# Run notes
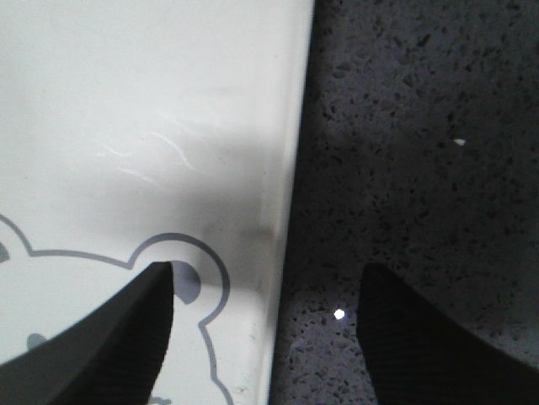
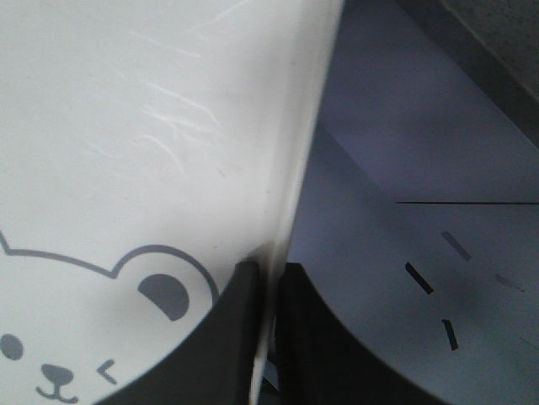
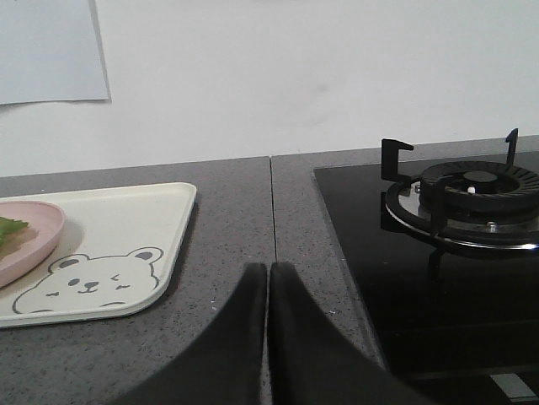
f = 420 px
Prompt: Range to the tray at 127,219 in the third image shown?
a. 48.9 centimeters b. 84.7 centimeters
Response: a

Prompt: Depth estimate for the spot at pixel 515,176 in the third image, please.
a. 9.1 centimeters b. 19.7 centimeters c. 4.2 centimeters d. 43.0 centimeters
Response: d

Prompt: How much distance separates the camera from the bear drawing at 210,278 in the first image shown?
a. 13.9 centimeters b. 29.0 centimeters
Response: a

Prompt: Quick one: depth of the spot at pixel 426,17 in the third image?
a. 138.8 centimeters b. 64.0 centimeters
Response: b

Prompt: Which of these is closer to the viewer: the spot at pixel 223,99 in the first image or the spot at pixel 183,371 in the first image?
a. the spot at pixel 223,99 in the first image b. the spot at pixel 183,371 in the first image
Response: a

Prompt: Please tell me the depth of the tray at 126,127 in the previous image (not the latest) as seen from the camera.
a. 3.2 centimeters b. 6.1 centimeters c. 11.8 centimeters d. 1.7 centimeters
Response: c

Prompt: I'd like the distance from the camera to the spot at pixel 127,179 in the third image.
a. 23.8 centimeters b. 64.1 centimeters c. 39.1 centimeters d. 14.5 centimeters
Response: b

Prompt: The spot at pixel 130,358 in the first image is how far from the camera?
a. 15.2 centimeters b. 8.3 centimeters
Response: b

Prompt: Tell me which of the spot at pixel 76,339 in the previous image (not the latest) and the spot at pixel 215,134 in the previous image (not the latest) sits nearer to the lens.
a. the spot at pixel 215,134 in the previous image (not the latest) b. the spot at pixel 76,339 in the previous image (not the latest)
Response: a

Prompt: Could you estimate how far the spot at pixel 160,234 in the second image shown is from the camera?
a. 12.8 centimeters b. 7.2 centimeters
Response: a

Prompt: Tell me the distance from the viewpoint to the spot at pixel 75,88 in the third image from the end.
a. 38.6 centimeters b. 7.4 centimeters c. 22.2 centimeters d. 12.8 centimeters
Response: d

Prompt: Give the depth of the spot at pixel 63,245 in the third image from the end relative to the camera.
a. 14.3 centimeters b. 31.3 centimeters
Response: a

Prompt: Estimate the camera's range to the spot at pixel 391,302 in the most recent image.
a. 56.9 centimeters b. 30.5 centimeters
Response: b

